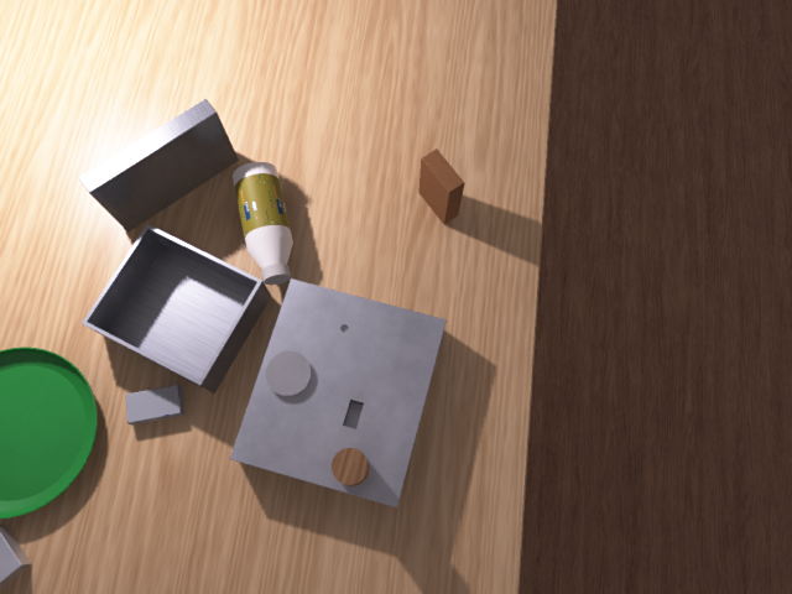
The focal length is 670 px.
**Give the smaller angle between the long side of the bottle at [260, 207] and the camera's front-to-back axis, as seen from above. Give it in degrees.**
approximately 14 degrees

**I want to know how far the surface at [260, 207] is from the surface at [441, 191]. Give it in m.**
approximately 0.199 metres

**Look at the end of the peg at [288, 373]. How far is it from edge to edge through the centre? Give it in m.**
approximately 0.046 metres

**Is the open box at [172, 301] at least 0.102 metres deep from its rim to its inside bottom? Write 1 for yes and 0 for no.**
0

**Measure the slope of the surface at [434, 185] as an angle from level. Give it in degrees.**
approximately 89 degrees

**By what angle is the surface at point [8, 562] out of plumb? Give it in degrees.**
approximately 90 degrees

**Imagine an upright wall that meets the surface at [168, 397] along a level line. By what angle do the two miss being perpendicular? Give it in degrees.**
approximately 0 degrees

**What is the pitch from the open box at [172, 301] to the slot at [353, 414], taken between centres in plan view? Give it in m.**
approximately 0.223 metres

